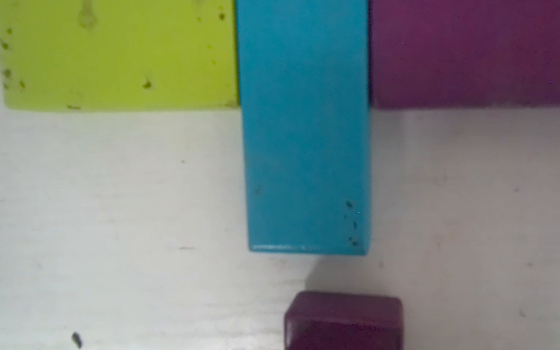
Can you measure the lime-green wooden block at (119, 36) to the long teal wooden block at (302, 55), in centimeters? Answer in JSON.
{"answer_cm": 4.3}

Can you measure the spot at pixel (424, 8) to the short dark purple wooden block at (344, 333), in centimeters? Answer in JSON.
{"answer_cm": 6.9}

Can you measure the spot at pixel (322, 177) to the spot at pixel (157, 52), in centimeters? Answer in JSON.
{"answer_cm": 4.7}

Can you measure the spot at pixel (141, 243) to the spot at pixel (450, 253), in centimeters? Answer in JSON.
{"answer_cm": 8.7}

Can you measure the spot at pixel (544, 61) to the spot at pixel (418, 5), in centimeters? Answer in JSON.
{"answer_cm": 2.8}

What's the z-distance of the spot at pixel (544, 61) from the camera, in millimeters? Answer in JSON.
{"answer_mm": 67}

